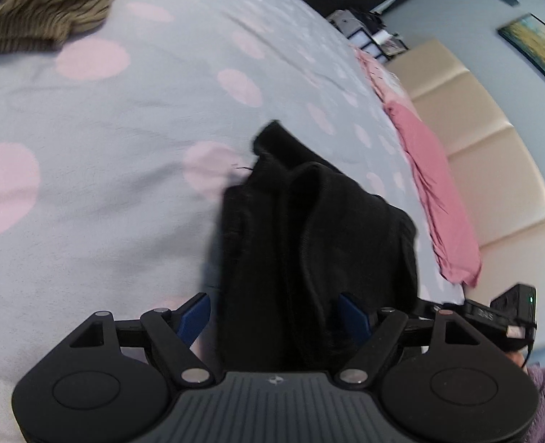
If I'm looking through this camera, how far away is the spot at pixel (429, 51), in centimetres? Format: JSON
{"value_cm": 126.5}
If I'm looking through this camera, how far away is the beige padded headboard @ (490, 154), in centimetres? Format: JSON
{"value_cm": 89.8}
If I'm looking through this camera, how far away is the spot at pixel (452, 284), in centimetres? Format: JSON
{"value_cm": 73.2}
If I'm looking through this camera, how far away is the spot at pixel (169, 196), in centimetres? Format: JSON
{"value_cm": 18.3}
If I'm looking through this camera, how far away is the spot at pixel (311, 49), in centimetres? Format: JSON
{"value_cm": 62.2}
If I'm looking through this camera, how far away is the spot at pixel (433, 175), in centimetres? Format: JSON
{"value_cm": 83.2}
